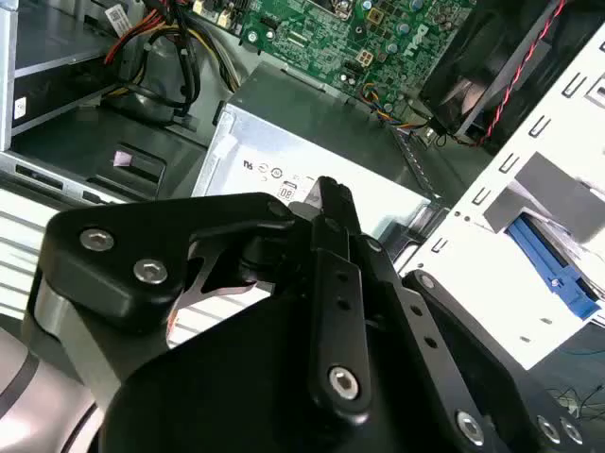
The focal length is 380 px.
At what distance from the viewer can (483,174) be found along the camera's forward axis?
19.7 centimetres

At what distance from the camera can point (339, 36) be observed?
0.993ft

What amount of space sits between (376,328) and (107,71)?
1.022ft

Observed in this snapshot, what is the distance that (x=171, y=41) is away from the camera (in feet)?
1.014

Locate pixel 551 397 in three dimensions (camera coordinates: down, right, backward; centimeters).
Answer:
(4.1, 5.9, -8.7)

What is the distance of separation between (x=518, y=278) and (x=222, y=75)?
40.9 centimetres

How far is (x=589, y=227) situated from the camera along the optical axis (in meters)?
0.253

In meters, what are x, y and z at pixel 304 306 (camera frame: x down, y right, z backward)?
(0.019, 0.001, -0.087)

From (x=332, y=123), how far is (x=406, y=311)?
0.644 ft

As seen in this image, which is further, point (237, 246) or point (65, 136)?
point (65, 136)

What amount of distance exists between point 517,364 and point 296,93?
24.4 cm

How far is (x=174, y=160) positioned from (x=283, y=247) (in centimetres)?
24.0

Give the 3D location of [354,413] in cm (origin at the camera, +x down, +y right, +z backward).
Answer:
(3.1, 0.9, -6.0)

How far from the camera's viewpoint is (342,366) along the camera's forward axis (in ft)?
0.221

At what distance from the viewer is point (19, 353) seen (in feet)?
1.300

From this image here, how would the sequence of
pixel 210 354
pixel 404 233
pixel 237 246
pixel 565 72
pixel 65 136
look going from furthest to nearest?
pixel 65 136 → pixel 404 233 → pixel 565 72 → pixel 237 246 → pixel 210 354

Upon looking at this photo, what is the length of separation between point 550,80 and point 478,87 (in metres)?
0.035

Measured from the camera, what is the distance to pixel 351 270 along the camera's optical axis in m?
0.097

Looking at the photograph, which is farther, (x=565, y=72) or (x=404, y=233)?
(x=404, y=233)

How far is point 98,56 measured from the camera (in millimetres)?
279

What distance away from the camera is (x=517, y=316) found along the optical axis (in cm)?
48.9

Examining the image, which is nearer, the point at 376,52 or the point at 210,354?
the point at 210,354

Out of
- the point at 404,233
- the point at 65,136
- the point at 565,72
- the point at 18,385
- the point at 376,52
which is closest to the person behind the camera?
the point at 565,72
